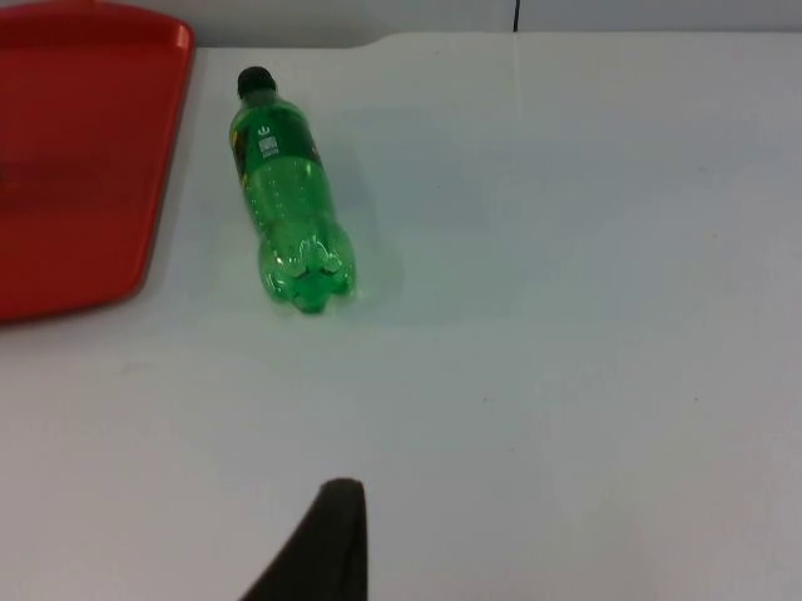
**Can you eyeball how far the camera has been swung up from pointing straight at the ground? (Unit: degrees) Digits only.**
41

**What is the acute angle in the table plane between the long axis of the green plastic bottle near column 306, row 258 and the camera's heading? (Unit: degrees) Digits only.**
16

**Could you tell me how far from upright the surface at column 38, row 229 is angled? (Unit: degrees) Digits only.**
89

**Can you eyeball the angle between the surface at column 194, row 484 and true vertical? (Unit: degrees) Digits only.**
90

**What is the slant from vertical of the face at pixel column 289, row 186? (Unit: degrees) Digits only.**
77

